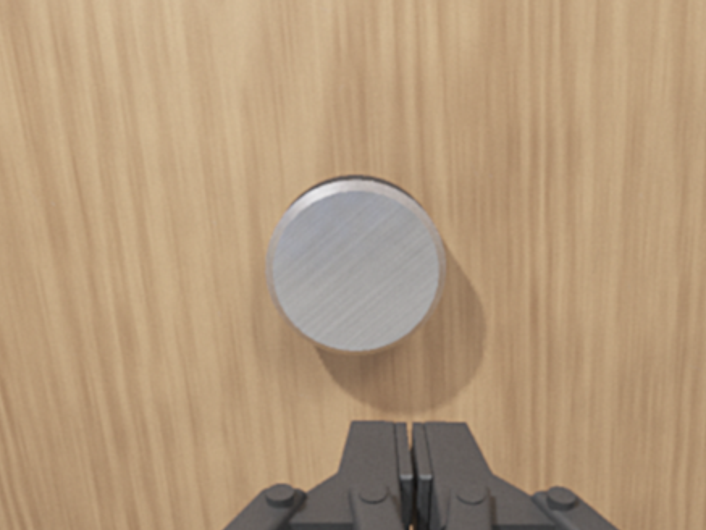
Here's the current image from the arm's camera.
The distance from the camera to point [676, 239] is 12.2 inches.
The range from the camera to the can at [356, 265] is 10.9 inches.
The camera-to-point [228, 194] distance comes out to 12.0 inches.
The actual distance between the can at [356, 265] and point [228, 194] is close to 3.1 inches.
